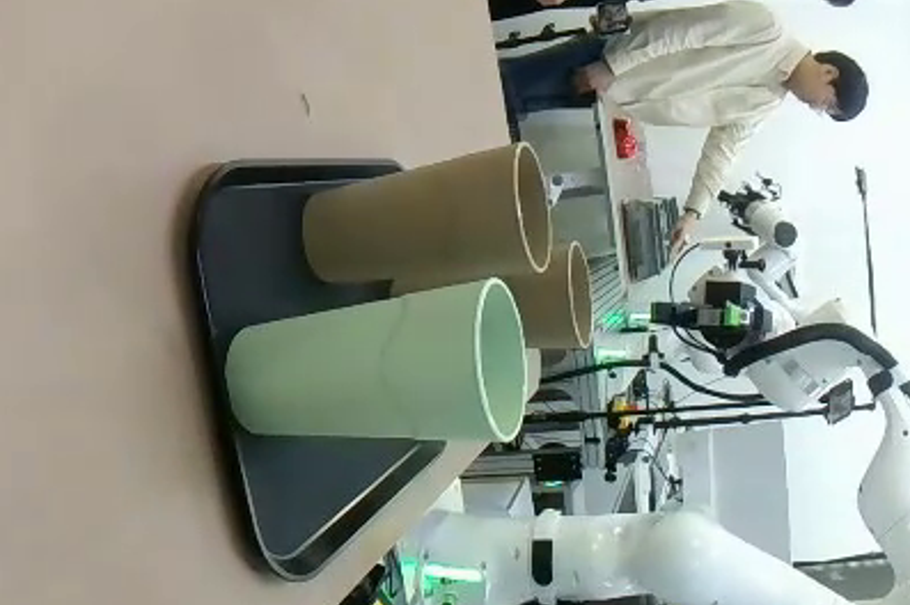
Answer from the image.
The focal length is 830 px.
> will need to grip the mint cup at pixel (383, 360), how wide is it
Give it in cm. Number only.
7.3
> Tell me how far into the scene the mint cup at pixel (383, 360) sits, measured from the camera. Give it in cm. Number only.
42.0
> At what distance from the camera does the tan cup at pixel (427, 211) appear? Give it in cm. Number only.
51.5
